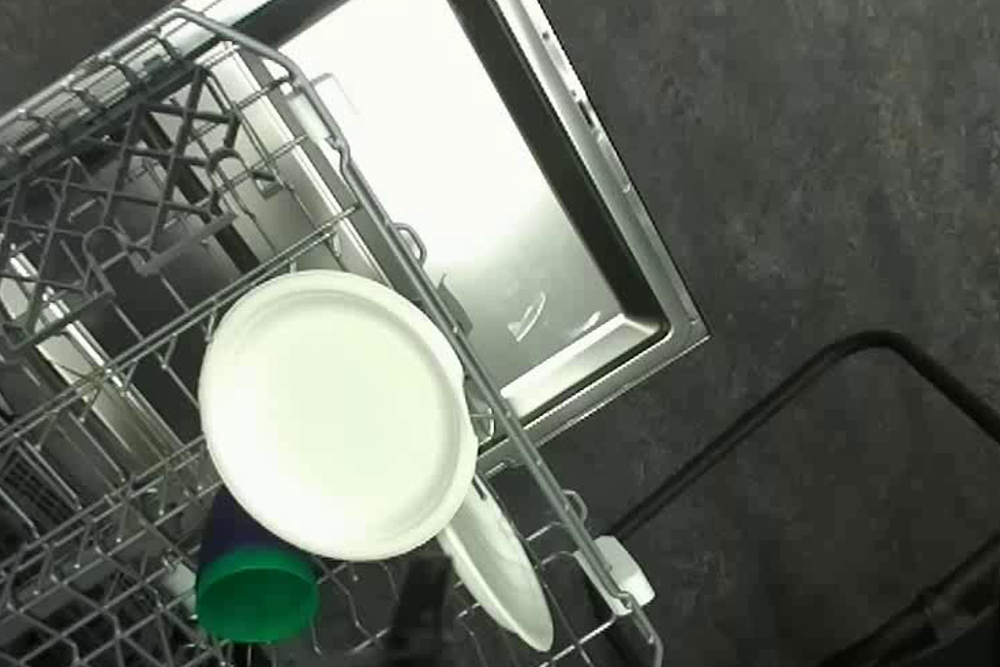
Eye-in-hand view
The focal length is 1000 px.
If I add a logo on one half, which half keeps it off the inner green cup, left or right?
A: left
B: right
B: right
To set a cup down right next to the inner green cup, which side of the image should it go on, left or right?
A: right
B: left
B: left
